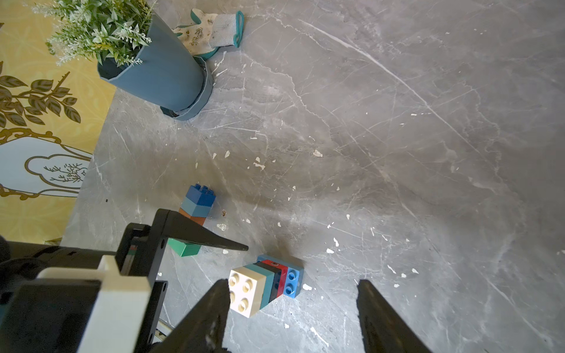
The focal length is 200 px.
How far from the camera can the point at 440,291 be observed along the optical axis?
21.5 centimetres

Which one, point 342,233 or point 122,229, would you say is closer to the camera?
point 342,233

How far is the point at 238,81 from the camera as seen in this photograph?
1.279 feet

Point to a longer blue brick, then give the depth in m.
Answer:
(293, 282), 0.251 m

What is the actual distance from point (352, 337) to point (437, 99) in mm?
296

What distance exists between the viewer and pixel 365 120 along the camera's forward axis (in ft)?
0.933

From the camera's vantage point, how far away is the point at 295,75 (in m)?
0.346

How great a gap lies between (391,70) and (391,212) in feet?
0.627

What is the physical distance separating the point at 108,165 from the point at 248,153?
402 millimetres

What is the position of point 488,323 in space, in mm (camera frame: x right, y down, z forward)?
(198, 136, 197)

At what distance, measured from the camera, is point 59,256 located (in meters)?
0.142

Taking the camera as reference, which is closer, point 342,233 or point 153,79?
point 342,233

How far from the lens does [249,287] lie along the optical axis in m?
0.184

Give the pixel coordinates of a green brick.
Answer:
(183, 247)

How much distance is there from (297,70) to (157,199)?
0.358 m

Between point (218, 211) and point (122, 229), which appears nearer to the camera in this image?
point (218, 211)

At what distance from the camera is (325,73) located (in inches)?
12.80

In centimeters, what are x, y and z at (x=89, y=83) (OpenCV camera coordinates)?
(-54.4, -23.8, 54.1)

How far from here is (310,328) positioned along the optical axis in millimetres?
252
